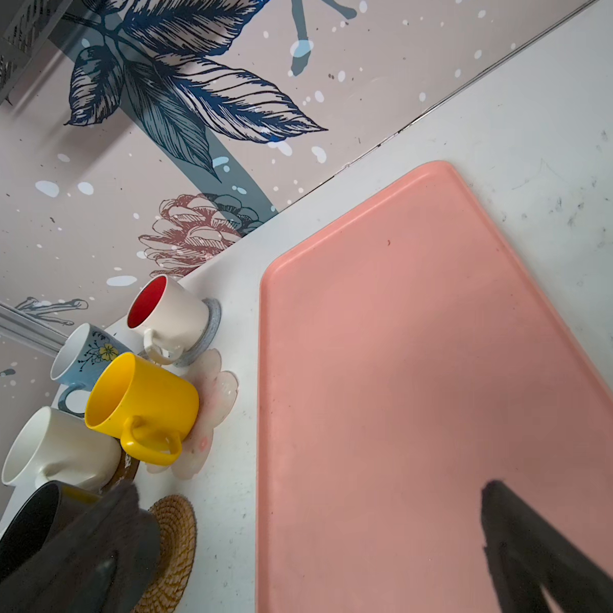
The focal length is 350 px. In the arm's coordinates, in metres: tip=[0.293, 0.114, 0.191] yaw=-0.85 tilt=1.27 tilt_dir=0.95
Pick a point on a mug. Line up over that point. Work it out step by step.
Mug: pixel (57, 450)
Where the gripper would land: (481, 565)
Offset right in the image ≈ -0.400 m
Offset up in the image ≈ 0.119 m
Image right, in the arm's axes = (cos(yaw), sin(yaw)) = (cos(-0.85), sin(-0.85)) = (0.660, -0.751)
Image up, in the arm's axes = (-sin(yaw), cos(yaw)) = (0.751, 0.660)
Move = offset right × image right + offset up × image up = -0.400 × (0.660, -0.751) + 0.119 × (0.751, 0.660) = (-0.175, 0.379) m
Goal = tip + move = (0.293, 0.114) + (-0.175, 0.379) = (0.118, 0.493) m
Length of the move = √((-0.175)² + 0.379²) = 0.417 m
Lined up before moving (within 0.02 m)? 0.417 ≥ 0.02, so no
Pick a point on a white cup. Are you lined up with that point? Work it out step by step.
White cup: pixel (166, 313)
Where the gripper would land: (481, 565)
Offset right in the image ≈ -0.294 m
Offset up in the image ≈ 0.269 m
Image right, in the arm's axes = (cos(yaw), sin(yaw)) = (cos(-0.85), sin(-0.85)) = (0.660, -0.751)
Image up, in the arm's axes = (-sin(yaw), cos(yaw)) = (0.751, 0.660)
Move = offset right × image right + offset up × image up = -0.294 × (0.660, -0.751) + 0.269 × (0.751, 0.660) = (0.008, 0.398) m
Goal = tip + move = (0.293, 0.114) + (0.008, 0.398) = (0.301, 0.512) m
Length of the move = √(0.008² + 0.398²) = 0.398 m
Lined up (within 0.02 m)? 0.398 ≥ 0.02, so no
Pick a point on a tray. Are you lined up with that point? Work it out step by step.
Tray: pixel (432, 386)
Where the gripper would land: (481, 565)
Offset right in the image ≈ -0.001 m
Offset up in the image ≈ 0.109 m
Image right, in the arm's axes = (cos(yaw), sin(yaw)) = (cos(-0.85), sin(-0.85)) = (0.660, -0.751)
Image up, in the arm's axes = (-sin(yaw), cos(yaw)) = (0.751, 0.660)
Move = offset right × image right + offset up × image up = -0.001 × (0.660, -0.751) + 0.109 × (0.751, 0.660) = (0.081, 0.073) m
Goal = tip + move = (0.293, 0.114) + (0.081, 0.073) = (0.374, 0.187) m
Length of the move = √(0.081² + 0.073²) = 0.109 m
Lined up (within 0.02 m)? 0.109 ≥ 0.02, so no
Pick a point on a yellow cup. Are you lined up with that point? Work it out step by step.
Yellow cup: pixel (143, 405)
Where the gripper would land: (481, 565)
Offset right in the image ≈ -0.276 m
Offset up in the image ≈ 0.141 m
Image right, in the arm's axes = (cos(yaw), sin(yaw)) = (cos(-0.85), sin(-0.85)) = (0.660, -0.751)
Image up, in the arm's axes = (-sin(yaw), cos(yaw)) = (0.751, 0.660)
Move = offset right × image right + offset up × image up = -0.276 × (0.660, -0.751) + 0.141 × (0.751, 0.660) = (-0.076, 0.300) m
Goal = tip + move = (0.293, 0.114) + (-0.076, 0.300) = (0.217, 0.414) m
Length of the move = √((-0.076)² + 0.300²) = 0.309 m
Lined up (within 0.02 m)? 0.309 ≥ 0.02, so no
